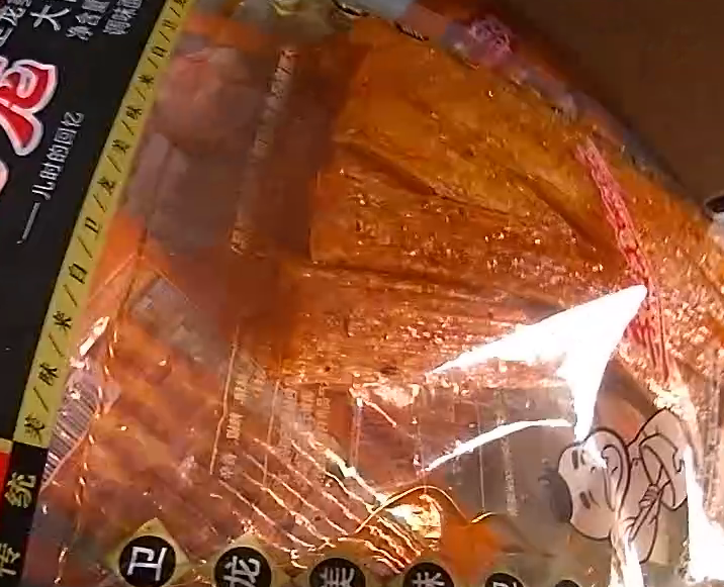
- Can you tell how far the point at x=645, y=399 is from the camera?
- 13.2 cm
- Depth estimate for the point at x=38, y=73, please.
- 10.7 cm
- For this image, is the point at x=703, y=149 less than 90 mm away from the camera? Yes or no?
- no
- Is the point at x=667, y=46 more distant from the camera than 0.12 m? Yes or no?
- yes
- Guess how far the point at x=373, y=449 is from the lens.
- 9.7 cm
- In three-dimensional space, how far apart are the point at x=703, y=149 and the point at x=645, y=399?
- 9.6 cm
